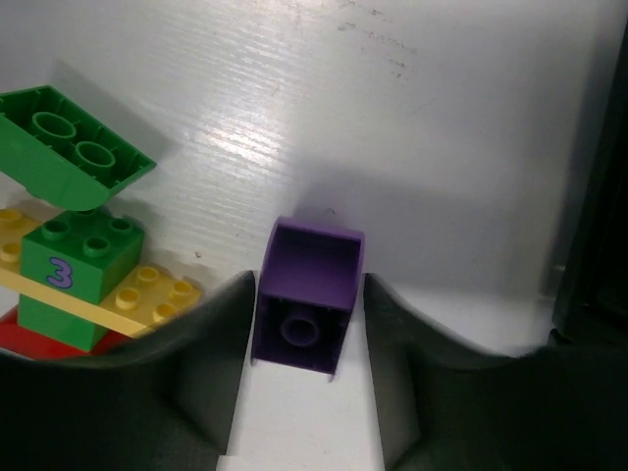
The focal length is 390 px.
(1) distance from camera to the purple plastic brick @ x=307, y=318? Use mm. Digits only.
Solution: 137
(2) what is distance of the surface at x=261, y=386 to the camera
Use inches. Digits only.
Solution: 8.2
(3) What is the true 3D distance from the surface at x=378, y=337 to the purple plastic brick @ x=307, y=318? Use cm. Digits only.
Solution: 4.0
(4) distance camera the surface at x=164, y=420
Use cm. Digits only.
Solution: 6.5
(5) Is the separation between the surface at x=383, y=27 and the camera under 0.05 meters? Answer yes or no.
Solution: no
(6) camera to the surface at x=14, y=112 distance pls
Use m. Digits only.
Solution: 0.127
